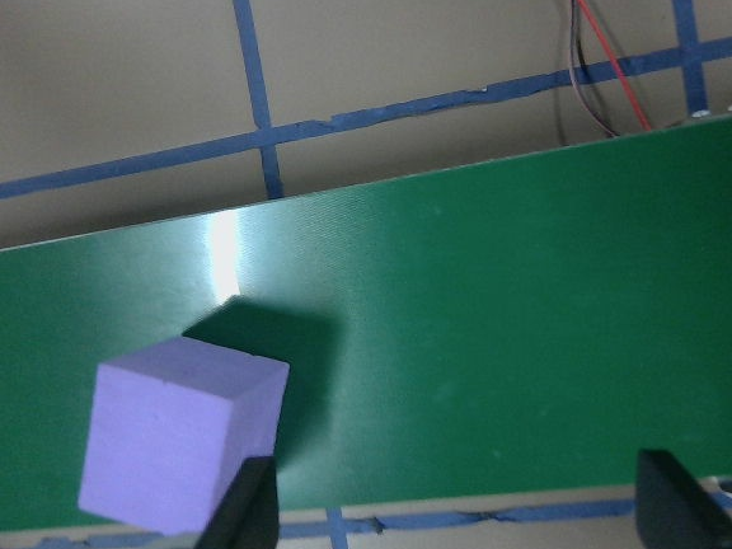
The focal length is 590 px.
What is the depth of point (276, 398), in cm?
27.6
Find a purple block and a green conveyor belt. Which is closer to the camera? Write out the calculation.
Purple block: pixel (179, 436), depth ≈ 23.7 cm
Green conveyor belt: pixel (508, 367), depth ≈ 26.5 cm
Comparison: 23.7 < 26.5
Closer: purple block
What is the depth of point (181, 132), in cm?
35.5
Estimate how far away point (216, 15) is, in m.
0.344
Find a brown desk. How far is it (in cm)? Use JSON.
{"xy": [420, 38], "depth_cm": 32.7}
